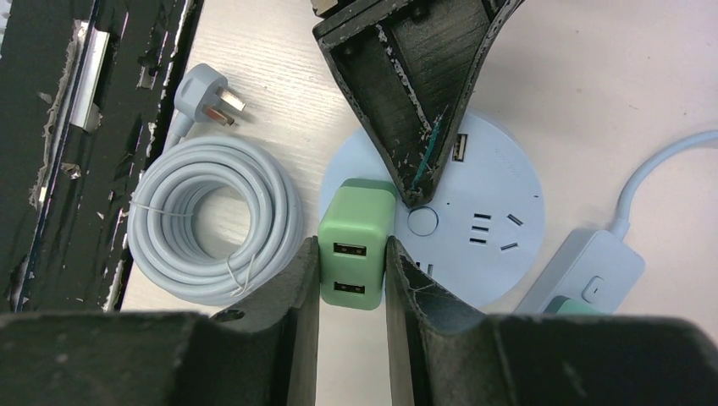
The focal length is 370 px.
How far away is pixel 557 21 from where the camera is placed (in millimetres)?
267

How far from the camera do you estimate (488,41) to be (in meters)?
0.131

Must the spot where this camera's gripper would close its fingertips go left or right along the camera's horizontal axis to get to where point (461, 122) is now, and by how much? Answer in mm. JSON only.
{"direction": "right", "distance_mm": 43}

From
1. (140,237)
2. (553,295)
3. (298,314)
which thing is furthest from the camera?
(553,295)

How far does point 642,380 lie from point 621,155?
30.0 centimetres

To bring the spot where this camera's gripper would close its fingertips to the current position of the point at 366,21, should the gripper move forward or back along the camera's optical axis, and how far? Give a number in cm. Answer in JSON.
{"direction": "back", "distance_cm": 1.9}

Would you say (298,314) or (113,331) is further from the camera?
(298,314)

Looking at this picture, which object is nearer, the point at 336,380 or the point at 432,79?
the point at 432,79

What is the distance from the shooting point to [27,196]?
0.253 meters

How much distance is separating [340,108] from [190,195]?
12.0cm

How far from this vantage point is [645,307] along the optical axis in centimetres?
27.3

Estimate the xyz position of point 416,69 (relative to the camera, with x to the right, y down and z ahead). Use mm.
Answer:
(23, -53, 143)

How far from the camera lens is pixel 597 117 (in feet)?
0.882

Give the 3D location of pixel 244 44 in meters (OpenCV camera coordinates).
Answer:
(-0.081, -0.114, 0.260)

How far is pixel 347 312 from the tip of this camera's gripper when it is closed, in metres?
0.132

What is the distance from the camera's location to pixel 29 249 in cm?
25.3

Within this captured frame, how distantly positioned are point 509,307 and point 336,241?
192 mm

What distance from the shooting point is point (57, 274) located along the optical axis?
25.8cm

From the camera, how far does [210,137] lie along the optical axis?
234 millimetres

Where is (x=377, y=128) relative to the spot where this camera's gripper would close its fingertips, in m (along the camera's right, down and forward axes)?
(0.010, -0.049, 0.006)

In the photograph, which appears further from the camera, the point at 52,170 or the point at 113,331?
the point at 52,170

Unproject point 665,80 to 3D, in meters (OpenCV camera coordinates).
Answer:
(0.229, -0.092, 0.270)

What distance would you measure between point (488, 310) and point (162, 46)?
303 millimetres

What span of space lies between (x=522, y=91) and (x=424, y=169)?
0.519 ft

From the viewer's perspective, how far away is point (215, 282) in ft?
0.703

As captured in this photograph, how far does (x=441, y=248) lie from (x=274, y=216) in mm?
107

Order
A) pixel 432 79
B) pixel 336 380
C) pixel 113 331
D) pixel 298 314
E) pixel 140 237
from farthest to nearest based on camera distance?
1. pixel 336 380
2. pixel 140 237
3. pixel 432 79
4. pixel 298 314
5. pixel 113 331
